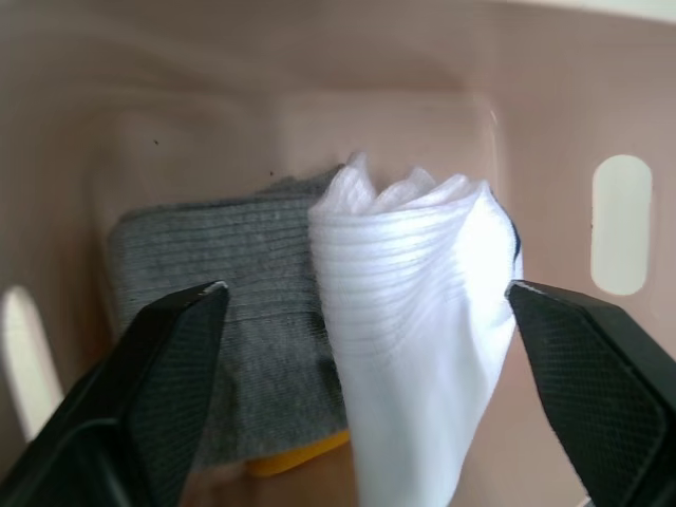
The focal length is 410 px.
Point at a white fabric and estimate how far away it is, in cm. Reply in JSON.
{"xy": [416, 266], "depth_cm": 11.4}
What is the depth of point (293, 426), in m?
0.134
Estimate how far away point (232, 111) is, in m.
0.153
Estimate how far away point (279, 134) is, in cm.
16.3
